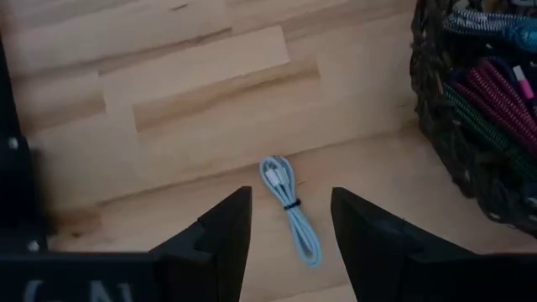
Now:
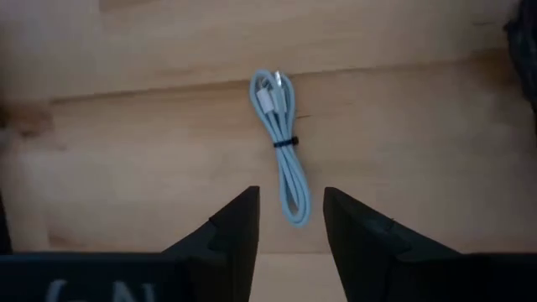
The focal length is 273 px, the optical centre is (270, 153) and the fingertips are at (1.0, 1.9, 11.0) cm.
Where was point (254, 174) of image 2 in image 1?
[272, 233]
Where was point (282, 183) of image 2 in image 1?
[295, 235]
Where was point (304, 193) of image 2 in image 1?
[314, 239]
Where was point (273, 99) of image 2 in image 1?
[278, 175]
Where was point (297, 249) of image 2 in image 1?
[315, 286]
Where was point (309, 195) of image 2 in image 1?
[318, 241]
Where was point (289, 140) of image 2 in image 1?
[295, 202]
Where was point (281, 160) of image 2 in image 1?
[292, 218]
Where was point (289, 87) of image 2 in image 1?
[287, 165]
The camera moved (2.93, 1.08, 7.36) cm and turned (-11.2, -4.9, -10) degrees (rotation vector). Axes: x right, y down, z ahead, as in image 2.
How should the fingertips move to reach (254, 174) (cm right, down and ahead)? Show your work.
In image 1: (272, 233)
Lens distortion: small
Without the rotation = (272, 233) rotated by (11.2, 4.9, 10) degrees = (286, 179)
Parallax in x = 286 - 254 = 32 px
Pixels from centre = 286 - 270 = 16 px
Depth = (focal length · move right - pixels from centre · move ahead) / parallax = (273 · 2.93 - 16 · 7.36) / 32 = (799.89 - 117.76) / 32 = 682.13 / 32 = 21.3 cm
Right of the camera = (x - centre x) · depth / focal length = (254 - 270) · 21.3 / 273 = -1.2 cm
Down from the camera = (y - centre y) · depth / focal length = (174 - 153) · 21.3 / 273 = 1.6 cm
Offset = (right, down, depth) - fingertips = (-1.2, 1.6, 21.3) - (1.0, 1.9, 11.0) = (-2.2, -0.3, 10.3) cm
Between the fingers? no
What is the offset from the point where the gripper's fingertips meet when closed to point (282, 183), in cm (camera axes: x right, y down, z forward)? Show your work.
In image 1: (295, 235)
Lens distortion: small
Without the rotation = (295, 235) rotated by (11.2, 4.9, 10) degrees = (308, 185)
Parallax in x = 308 - 282 = 26 px
Pixels from centre = 308 - 270 = 38 px
Depth = (focal length · move right - pixels from centre · move ahead) / parallax = (273 · 2.93 - 38 · 7.36) / 26 = (799.89 - 279.68) / 26 = 520.21 / 26 = 20.0 cm
Right of the camera = (x - centre x) · depth / focal length = (282 - 270) · 20.0 / 273 = 0.9 cm
Down from the camera = (y - centre y) · depth / focal length = (183 - 153) · 20.0 / 273 = 2.2 cm
Offset = (right, down, depth) - fingertips = (0.9, 2.2, 20.0) - (1.0, 1.9, 11.0) = (-0.1, 0.3, 9.0) cm
Between the fingers? no
